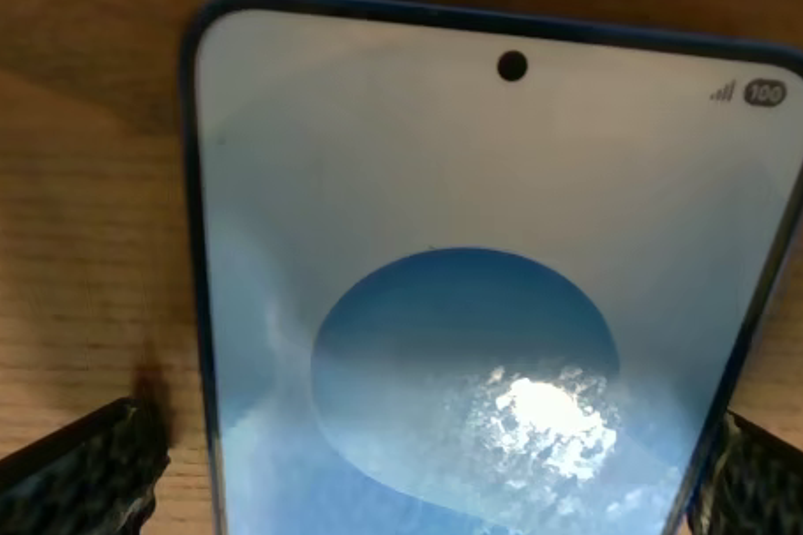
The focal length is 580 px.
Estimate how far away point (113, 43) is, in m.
0.071
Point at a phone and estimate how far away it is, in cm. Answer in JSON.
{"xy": [500, 189], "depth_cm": 7.3}
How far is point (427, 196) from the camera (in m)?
0.073
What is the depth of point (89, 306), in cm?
8.7
